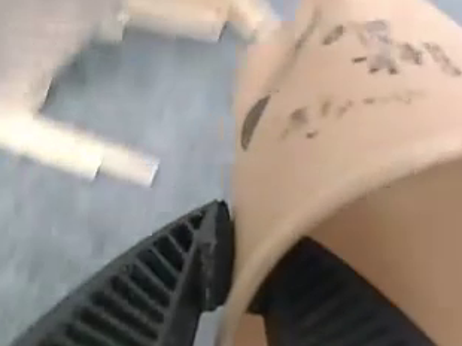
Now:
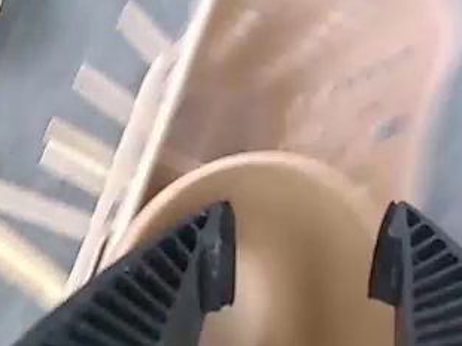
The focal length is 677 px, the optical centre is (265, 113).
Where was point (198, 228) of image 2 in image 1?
on the gripper
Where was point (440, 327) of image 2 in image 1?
on the gripper
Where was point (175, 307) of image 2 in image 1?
on the gripper
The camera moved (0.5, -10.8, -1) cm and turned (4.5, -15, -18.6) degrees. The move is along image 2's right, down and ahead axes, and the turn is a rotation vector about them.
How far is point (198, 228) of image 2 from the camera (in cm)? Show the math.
In image 1: it moves with the camera, so can't triangulate
Depth ≈ 12.7 cm
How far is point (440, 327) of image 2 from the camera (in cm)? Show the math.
In image 1: it moves with the camera, so can't triangulate
Depth ≈ 9.9 cm
